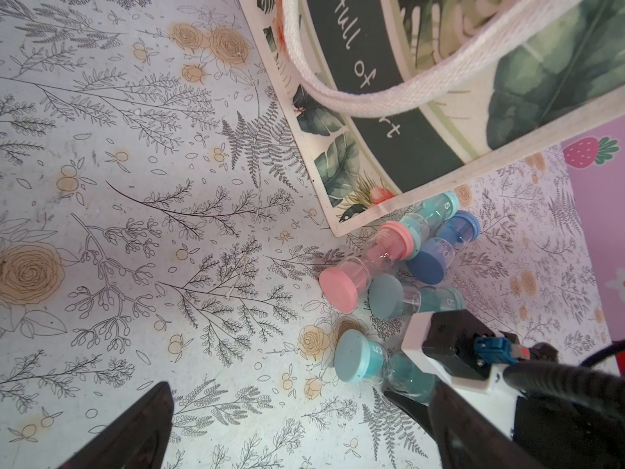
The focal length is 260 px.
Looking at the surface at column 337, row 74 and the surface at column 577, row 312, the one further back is the surface at column 577, row 312.
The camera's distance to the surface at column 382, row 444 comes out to 25.7 cm.
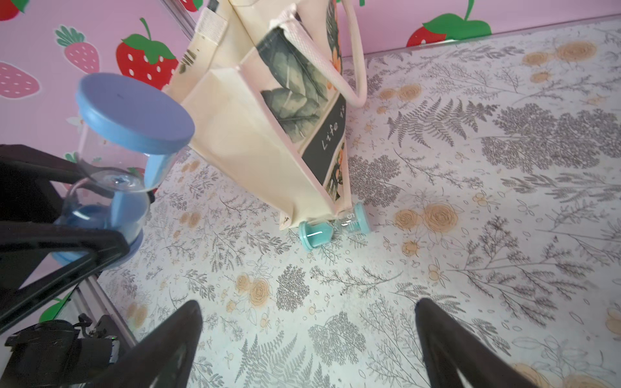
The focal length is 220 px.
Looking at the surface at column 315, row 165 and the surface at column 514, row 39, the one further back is the surface at column 514, row 39.
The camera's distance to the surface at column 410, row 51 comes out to 46.5 cm.
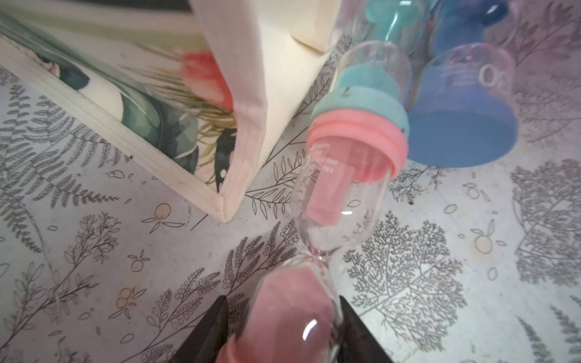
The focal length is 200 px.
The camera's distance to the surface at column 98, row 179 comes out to 11.1 cm.
